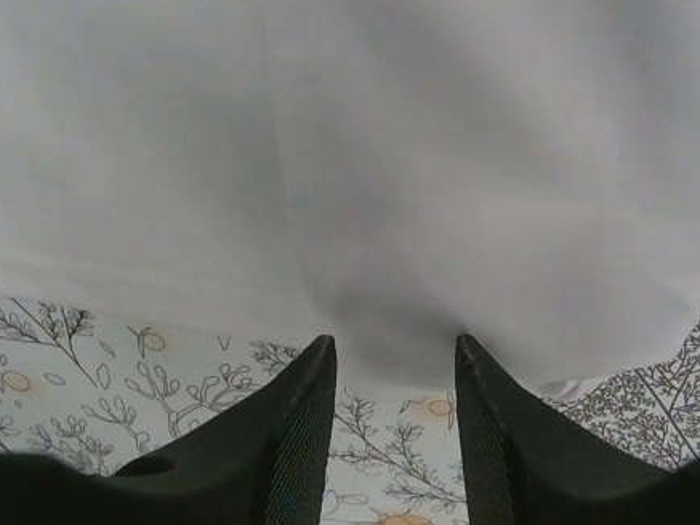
I want to know how far the surface at 542,215 is from the camera. I need it in millimetres. Roughly is fine. Leave out the unit.
148

How far does the surface at 615,357 lie from the point of view of this shot, in millimetres? Roughly is fine. Leave out the unit.
168

Which has the larger distance to the camera, the surface at 441,524 or the surface at 684,10?
surface at 441,524

What depth does the camera see the surface at 430,186 at, in millimetres? Roughly is fine. Leave out the unit.
149

The surface at 213,226 — depth, in millimetres? Roughly is fine. Leave out the unit.
164

